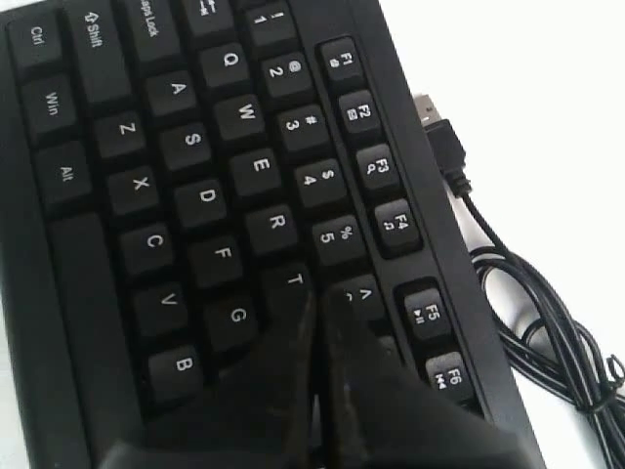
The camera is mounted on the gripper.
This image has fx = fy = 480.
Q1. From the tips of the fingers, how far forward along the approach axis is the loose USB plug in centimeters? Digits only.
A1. 7.2

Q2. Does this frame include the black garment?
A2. no

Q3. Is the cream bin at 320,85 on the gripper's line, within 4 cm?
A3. no cream bin in view

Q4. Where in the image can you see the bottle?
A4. not in the image

